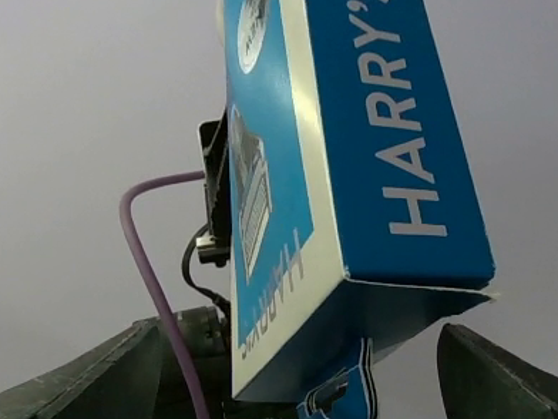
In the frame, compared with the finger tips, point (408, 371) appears lower.
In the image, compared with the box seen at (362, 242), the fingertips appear lower.
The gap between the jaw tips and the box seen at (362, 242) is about 2 in.
